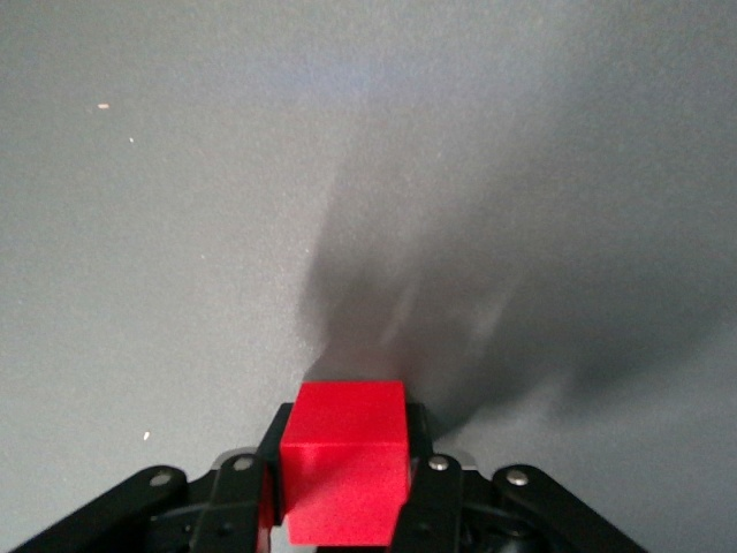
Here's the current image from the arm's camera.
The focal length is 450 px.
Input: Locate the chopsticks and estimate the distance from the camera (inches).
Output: I'd need a view that shows the chopsticks, and this one doesn't.
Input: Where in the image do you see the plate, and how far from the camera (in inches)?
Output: I can't see the plate here.
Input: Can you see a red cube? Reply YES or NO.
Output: YES
